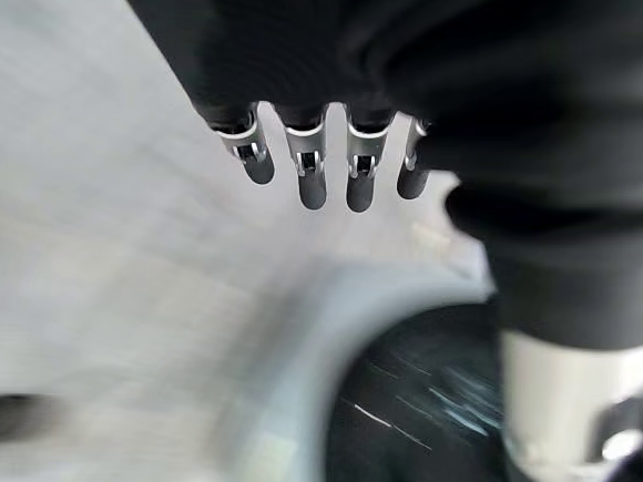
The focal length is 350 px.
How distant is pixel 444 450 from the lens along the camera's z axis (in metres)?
0.471

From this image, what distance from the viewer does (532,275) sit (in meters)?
0.066

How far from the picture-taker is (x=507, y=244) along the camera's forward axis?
0.207ft

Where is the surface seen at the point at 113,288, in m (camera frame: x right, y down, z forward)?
(-0.303, 0.071, 0.527)

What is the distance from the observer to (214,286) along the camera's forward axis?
627mm

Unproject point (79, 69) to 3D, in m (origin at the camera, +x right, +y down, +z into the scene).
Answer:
(-0.314, -0.223, 0.479)

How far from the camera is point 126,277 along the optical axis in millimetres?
536

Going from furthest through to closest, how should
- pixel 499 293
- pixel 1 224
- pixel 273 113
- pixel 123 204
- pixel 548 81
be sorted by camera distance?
pixel 273 113
pixel 123 204
pixel 1 224
pixel 499 293
pixel 548 81

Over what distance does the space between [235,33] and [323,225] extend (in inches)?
28.59

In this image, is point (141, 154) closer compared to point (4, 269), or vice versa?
point (4, 269)

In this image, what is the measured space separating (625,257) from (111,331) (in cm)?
61.0

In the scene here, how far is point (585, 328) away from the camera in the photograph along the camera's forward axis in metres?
0.066

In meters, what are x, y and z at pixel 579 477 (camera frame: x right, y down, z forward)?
(0.076, 0.070, 0.095)

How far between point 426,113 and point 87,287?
1.871 ft

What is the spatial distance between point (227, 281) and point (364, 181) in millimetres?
526

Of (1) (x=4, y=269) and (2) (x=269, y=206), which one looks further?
(2) (x=269, y=206)

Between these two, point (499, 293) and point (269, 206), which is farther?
point (269, 206)

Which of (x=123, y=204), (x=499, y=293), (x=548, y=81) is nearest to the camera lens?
(x=548, y=81)

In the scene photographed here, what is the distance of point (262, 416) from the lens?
23.56 inches

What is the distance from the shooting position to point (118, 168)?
0.519m

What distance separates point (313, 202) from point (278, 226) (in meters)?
0.521

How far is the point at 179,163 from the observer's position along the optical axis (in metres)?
0.571

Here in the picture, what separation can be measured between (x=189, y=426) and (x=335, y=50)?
0.699m
